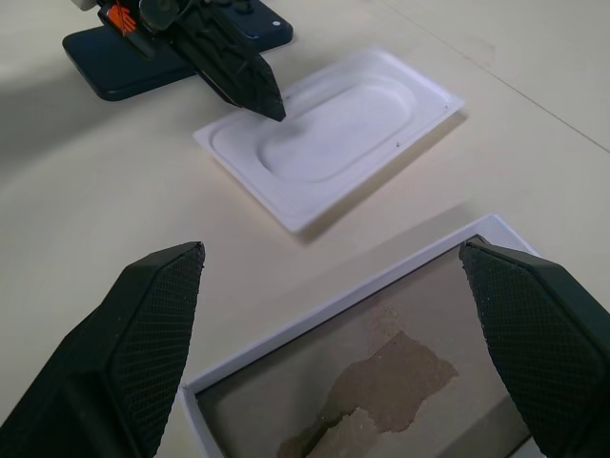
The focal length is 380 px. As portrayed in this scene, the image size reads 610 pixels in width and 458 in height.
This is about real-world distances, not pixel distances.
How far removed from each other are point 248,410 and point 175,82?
0.218 meters

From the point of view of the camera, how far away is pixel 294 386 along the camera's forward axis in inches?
5.99

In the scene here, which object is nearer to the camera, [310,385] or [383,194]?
[310,385]

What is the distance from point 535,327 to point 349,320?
106 mm

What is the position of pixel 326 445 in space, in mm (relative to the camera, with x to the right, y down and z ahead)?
(10, 82, 141)

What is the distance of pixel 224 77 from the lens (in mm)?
215

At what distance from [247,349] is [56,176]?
0.151 meters

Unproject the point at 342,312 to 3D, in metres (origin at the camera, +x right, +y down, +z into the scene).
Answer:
(0.019, 0.039, 0.174)

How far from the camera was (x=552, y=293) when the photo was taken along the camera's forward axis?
0.067 metres

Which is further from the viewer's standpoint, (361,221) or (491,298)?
(361,221)

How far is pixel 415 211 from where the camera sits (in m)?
0.215

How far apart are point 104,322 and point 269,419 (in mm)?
103

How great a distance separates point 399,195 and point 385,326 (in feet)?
0.274

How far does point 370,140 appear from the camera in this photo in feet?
0.799

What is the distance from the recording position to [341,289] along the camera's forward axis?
183mm

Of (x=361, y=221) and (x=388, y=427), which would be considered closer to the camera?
(x=388, y=427)

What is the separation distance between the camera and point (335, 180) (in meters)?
0.223

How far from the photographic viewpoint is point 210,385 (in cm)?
15.1

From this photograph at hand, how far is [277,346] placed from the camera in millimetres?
161

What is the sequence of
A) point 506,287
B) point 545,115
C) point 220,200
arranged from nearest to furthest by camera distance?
1. point 506,287
2. point 220,200
3. point 545,115

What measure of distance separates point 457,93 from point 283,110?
0.136m

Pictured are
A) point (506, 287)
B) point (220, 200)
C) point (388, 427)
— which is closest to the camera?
point (506, 287)

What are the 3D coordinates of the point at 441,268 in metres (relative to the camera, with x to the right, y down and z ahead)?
(0.071, 0.020, 0.190)
